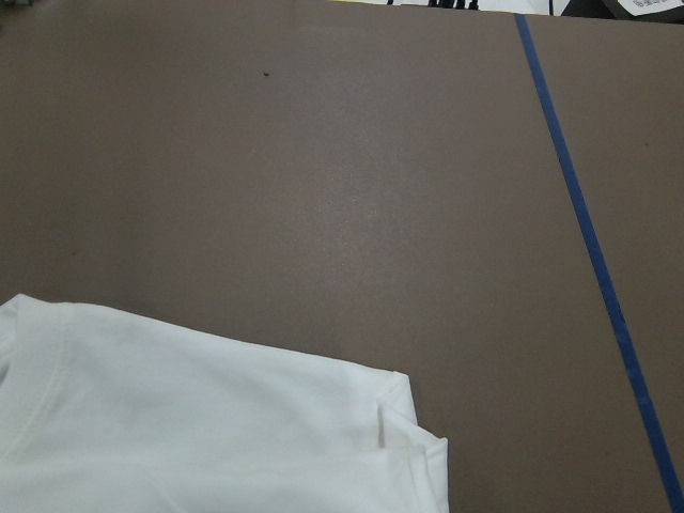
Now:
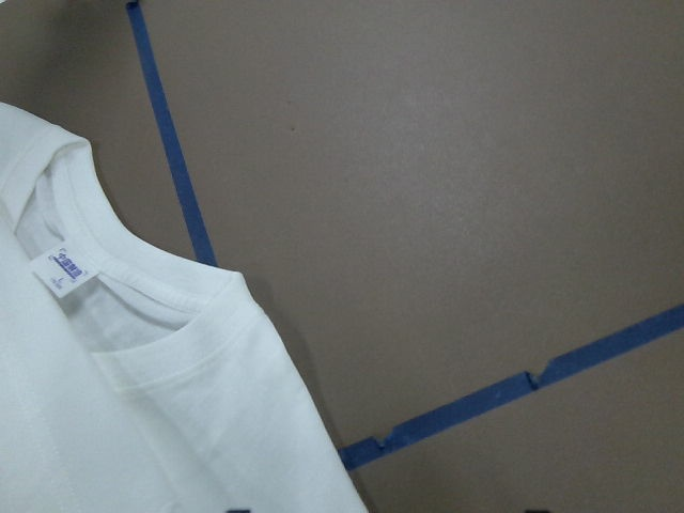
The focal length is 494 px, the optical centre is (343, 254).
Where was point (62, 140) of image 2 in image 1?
out of view
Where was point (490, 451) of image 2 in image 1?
out of view
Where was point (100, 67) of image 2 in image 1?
out of view
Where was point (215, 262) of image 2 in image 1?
out of view
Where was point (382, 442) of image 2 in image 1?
out of view
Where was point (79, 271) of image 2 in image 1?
out of view
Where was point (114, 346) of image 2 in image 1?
out of view
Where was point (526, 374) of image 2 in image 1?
out of view
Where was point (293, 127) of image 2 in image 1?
[74, 253]
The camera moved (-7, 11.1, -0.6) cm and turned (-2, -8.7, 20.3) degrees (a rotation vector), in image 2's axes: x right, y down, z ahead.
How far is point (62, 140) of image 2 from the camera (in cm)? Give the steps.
Same point in image 1: out of view, so can't triangulate
Depth by eye ≈ 31.9 cm
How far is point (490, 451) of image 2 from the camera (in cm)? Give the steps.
Same point in image 1: out of view, so can't triangulate
Depth by eye ≈ 21.5 cm
